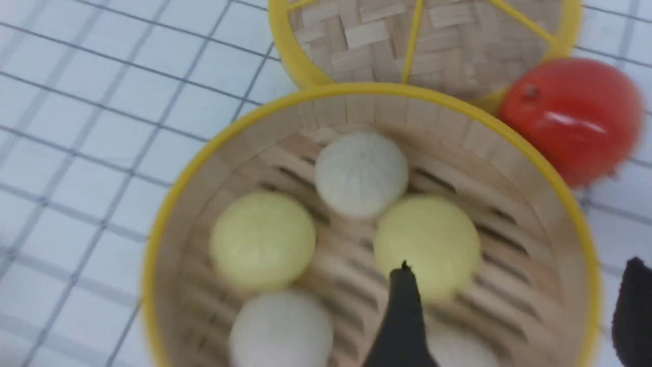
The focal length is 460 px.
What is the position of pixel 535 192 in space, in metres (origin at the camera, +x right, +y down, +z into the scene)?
(0.108, 0.000, 0.251)

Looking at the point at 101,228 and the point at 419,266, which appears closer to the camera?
the point at 419,266

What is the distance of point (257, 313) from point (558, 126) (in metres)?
0.181

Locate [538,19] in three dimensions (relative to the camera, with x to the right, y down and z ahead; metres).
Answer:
(0.135, -0.115, 0.310)

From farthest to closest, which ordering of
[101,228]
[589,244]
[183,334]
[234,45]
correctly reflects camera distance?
[234,45] > [101,228] > [183,334] > [589,244]

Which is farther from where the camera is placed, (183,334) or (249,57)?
(249,57)

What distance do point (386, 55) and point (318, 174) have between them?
10.6 centimetres

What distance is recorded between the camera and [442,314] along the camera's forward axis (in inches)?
9.99

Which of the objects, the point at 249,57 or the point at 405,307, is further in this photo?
the point at 249,57

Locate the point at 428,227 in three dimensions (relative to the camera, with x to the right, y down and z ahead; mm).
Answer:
(49, 18, 243)

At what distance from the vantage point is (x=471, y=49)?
11.90 inches

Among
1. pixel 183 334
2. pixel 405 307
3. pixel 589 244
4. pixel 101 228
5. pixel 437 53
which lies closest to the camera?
pixel 405 307

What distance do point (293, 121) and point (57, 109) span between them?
0.760 feet

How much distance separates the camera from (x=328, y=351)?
24.1 cm

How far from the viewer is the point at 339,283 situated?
27.0cm

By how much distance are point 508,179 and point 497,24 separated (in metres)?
0.112

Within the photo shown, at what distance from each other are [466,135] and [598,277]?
0.101 meters

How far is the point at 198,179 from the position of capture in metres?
0.264

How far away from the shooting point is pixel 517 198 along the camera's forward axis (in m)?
0.261

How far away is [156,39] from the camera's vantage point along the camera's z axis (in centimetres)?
39.2

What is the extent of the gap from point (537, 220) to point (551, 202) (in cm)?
1.6

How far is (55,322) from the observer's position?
0.319 metres

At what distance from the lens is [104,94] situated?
14.91 inches
